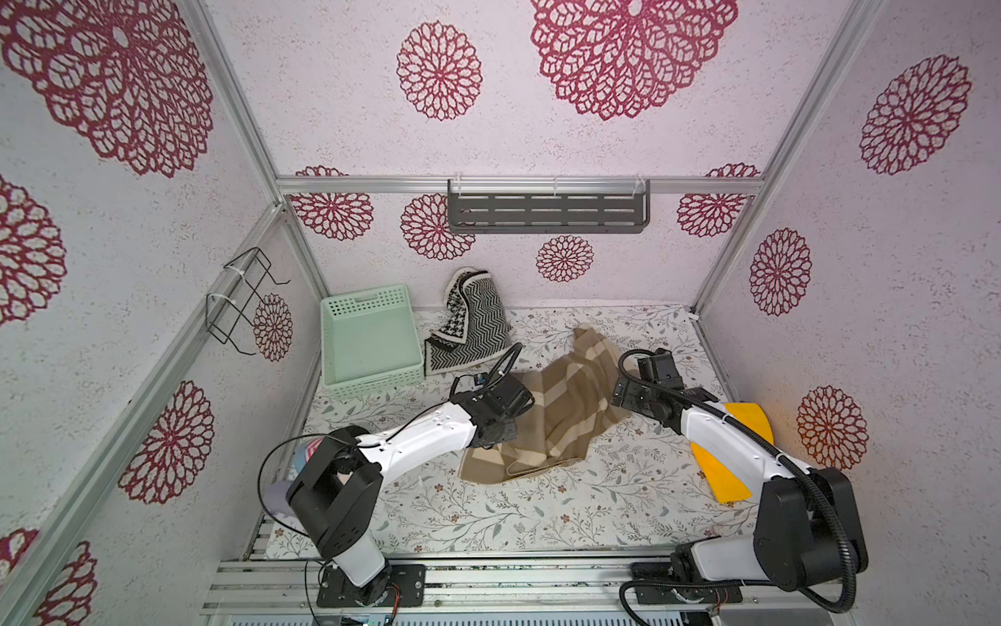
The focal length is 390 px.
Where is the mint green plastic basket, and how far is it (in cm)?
(377, 322), 123.1 cm
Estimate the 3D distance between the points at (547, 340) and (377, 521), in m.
0.656
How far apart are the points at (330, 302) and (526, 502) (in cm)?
80.4
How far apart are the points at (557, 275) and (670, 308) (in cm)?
39.1
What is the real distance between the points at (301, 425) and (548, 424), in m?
0.635
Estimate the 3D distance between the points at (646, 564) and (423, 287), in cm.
92.1
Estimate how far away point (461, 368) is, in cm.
108.5
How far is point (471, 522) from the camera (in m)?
0.833
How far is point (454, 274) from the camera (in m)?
1.137
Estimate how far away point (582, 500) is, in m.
0.865
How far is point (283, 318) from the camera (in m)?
1.023
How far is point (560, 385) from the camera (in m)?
1.055
